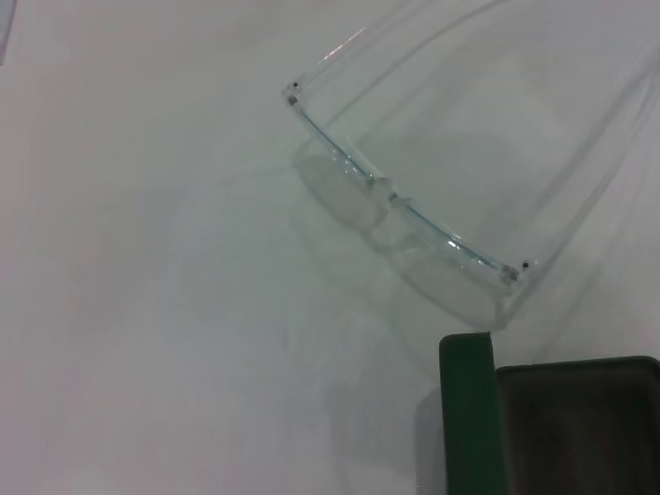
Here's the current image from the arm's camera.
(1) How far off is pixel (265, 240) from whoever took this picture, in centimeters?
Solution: Maybe 31.3 centimeters.
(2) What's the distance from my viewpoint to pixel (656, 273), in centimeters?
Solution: Maybe 25.6 centimeters.
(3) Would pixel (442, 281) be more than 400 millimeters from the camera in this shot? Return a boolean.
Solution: false
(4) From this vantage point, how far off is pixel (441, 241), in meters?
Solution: 0.287 meters, roughly.
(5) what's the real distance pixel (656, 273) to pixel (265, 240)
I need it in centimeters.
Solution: The distance is about 17.4 centimeters.
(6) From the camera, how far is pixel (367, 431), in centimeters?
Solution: 26.7 centimeters from the camera.
